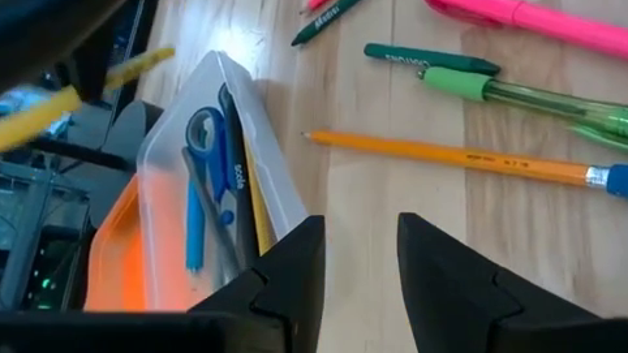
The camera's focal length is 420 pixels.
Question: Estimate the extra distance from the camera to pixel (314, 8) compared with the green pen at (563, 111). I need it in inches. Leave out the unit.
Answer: 6.0

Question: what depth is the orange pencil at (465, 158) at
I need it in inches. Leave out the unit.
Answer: 7.3

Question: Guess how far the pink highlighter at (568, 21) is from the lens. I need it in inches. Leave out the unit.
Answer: 6.2

